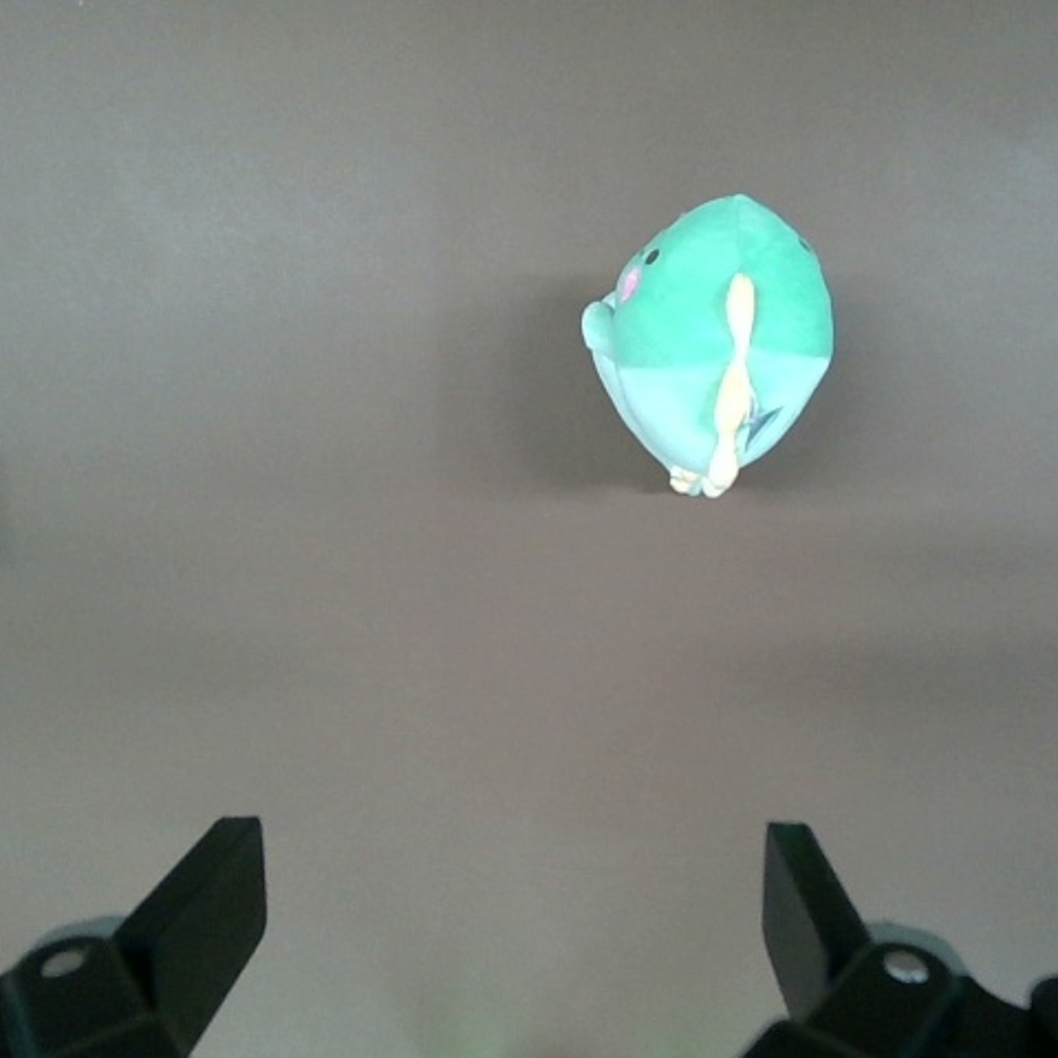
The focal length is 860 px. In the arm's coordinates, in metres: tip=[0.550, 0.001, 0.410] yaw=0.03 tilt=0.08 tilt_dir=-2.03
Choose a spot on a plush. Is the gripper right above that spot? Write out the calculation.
Plush: pixel (708, 340)
Where the gripper would land: (579, 505)
Offset right in the picture ≈ 0.062 m
Offset up in the picture ≈ 0.101 m
Picture right, in the arm's axes = (cos(yaw), sin(yaw)) = (cos(0.03), sin(0.03)) = (1.000, 0.030)
Picture up, in the arm's axes = (-sin(yaw), cos(yaw)) = (-0.030, 1.000)
Move = offset right * picture right + offset up * picture up = 0.062 * (1.000, 0.030) + 0.101 * (-0.030, 1.000) = (0.059, 0.103) m
New position = tip + move = (0.550, 0.001) + (0.059, 0.103) = (0.609, 0.104) m
Distance to move = sqrt(0.059^2 + 0.103^2) = 0.119 m
Lined up (within 0.02 m)? 0.119 >= 0.02, so no
